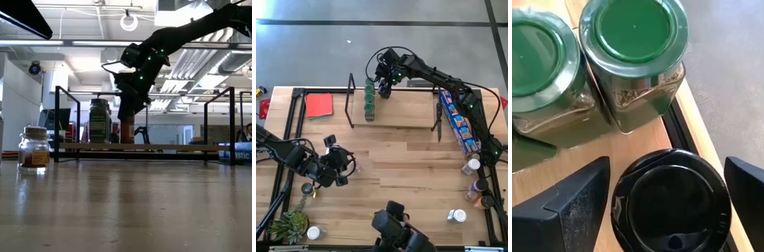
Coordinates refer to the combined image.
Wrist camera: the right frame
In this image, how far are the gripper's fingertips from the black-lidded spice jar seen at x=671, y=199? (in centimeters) 2.5 centimeters
